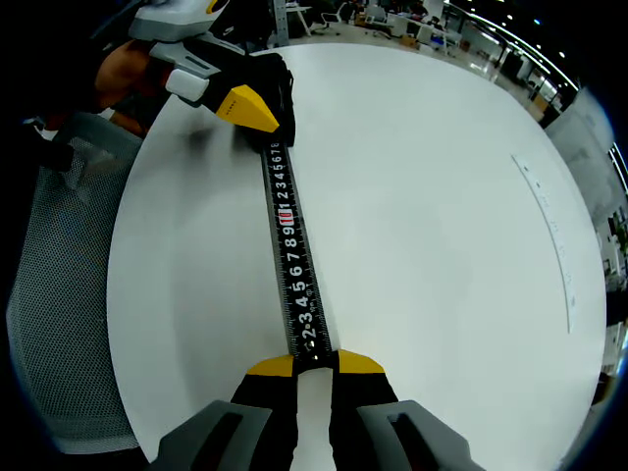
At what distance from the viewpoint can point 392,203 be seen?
0.516 feet

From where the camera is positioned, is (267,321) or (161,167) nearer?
(267,321)

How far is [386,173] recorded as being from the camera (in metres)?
0.167

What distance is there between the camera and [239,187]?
16.2 cm

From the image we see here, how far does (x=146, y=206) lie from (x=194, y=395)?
185 millimetres

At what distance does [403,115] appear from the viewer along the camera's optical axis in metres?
0.196

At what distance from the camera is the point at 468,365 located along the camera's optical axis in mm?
116

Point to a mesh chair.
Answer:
[60,294]

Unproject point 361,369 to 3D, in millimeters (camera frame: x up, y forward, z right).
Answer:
(-56, 82, 21)

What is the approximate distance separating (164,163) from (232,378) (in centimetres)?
22.9

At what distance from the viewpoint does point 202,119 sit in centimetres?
19.7

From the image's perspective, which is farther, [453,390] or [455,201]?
[455,201]

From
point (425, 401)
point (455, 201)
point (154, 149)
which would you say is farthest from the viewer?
point (154, 149)

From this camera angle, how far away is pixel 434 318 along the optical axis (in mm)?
130

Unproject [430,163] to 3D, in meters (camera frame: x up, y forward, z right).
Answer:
(0.085, 0.173, 0.114)

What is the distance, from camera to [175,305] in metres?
0.132

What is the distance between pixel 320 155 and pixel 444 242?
0.429 feet

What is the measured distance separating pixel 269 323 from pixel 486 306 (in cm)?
17.9
